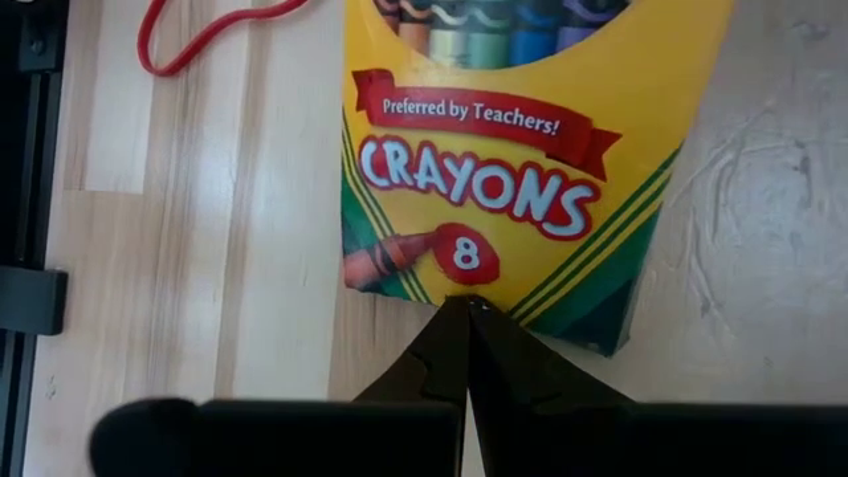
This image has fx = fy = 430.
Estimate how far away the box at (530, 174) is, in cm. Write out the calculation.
Actual span: about 7.5 cm
Opposite edges: (342, 172), (669, 177)
Span in the image = sqrt((669 - 342)^2 + (177 - 172)^2) = 327 px
Distance = focal length * actual span / span in the image = 430 * 7.5 / 327 = 9.9 cm
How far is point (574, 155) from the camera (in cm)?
9.0
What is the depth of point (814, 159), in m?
0.087
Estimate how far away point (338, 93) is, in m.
0.127
